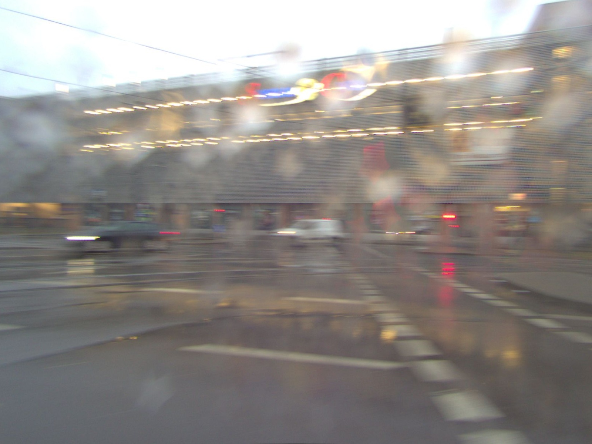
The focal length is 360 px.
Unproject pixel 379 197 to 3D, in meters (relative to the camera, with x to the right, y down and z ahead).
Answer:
(10.28, -2.93, 45.03)

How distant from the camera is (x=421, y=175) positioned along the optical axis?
45258 millimetres

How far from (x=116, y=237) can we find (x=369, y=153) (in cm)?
3626

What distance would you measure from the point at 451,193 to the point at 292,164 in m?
20.7

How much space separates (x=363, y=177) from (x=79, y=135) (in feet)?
163

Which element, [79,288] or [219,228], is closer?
[79,288]

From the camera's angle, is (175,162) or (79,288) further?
(175,162)

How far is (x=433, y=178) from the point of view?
44.8m

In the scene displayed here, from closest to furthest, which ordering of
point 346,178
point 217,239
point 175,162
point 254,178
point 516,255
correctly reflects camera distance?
point 516,255
point 217,239
point 346,178
point 254,178
point 175,162

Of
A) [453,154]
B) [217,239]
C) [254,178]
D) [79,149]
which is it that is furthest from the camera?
[79,149]

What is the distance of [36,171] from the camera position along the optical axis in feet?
222

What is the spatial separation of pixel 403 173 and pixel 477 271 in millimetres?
36353

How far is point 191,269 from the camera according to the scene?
1034 inches

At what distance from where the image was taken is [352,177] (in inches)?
1886

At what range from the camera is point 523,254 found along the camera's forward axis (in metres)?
19.9

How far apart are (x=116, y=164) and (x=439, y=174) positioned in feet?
164

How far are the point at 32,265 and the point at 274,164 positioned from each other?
1653 inches

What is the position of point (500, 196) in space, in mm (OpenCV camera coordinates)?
(11871, -1435, 21102)

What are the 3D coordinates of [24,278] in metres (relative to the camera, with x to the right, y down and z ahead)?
(-6.18, 1.23, 8.31)

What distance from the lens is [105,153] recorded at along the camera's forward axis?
61575mm

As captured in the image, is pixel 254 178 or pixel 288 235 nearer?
pixel 288 235

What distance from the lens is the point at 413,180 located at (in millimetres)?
45664

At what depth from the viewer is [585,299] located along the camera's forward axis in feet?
23.1
